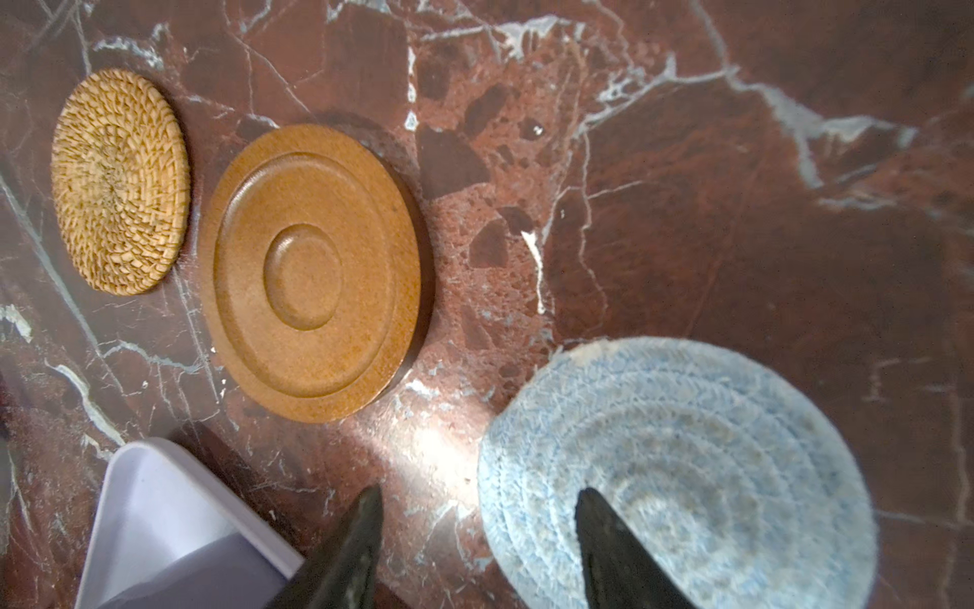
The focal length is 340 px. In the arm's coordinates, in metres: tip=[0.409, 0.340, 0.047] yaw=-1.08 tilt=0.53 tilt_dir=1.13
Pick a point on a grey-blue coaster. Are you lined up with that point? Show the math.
Grey-blue coaster: pixel (718, 462)
Where the gripper would land: (495, 457)
Offset right in the picture ≈ 0.066 m
Offset up in the picture ≈ 0.008 m
Picture right, in the arm's axes = (cos(yaw), sin(yaw)) = (cos(-1.08), sin(-1.08)) = (0.471, -0.882)
Picture up, in the arm's axes = (-sin(yaw), cos(yaw)) = (0.882, 0.471)
Move = offset right × picture right + offset up × picture up = 0.066 × (0.471, -0.882) + 0.008 × (0.882, 0.471) = (0.038, -0.054) m
Target = tip + move = (0.409, 0.340) + (0.038, -0.054) = (0.447, 0.286) m
Length of the move = √(0.038² + (-0.054)²) = 0.066 m
Lined up (within 0.02 m)? 0.066 ≥ 0.02, so no
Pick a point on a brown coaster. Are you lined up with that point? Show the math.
Brown coaster: pixel (316, 257)
Where the gripper would land: (495, 457)
Offset right in the picture ≈ -0.075 m
Offset up in the picture ≈ 0.067 m
Picture right, in the arm's axes = (cos(yaw), sin(yaw)) = (cos(-1.08), sin(-1.08)) = (0.471, -0.882)
Picture up, in the arm's axes = (-sin(yaw), cos(yaw)) = (0.882, 0.471)
Move = offset right × picture right + offset up × picture up = -0.075 × (0.471, -0.882) + 0.067 × (0.882, 0.471) = (0.024, 0.098) m
Target = tip + move = (0.409, 0.340) + (0.024, 0.098) = (0.433, 0.438) m
Length of the move = √(0.024² + 0.098²) = 0.101 m
Lined up (within 0.02 m)? 0.101 ≥ 0.02, so no
